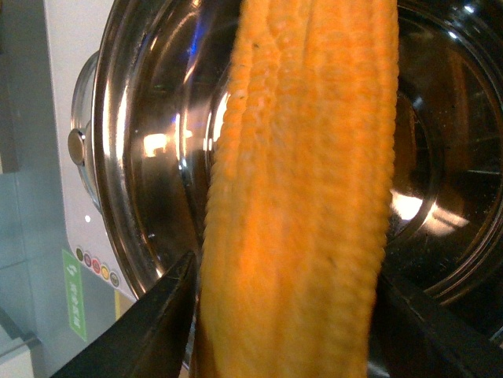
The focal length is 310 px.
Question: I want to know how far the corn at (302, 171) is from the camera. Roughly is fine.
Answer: 3 in

